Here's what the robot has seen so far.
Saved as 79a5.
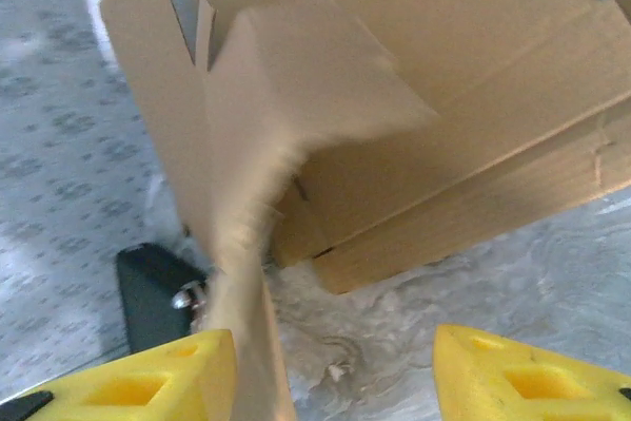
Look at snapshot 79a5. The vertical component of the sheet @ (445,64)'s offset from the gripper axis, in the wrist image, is 3 cm up.
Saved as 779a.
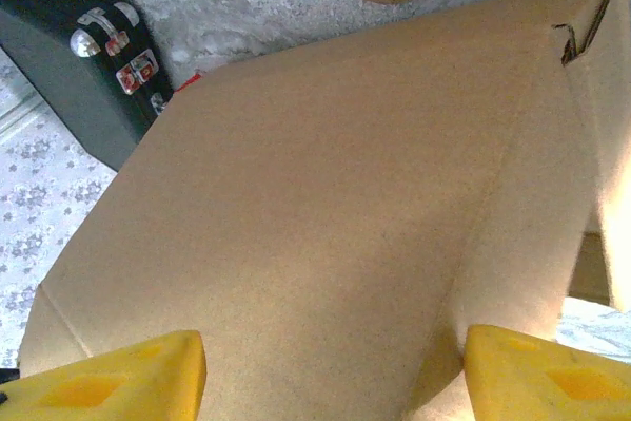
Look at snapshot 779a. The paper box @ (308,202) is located 6 cm from the end effector's fingertips.
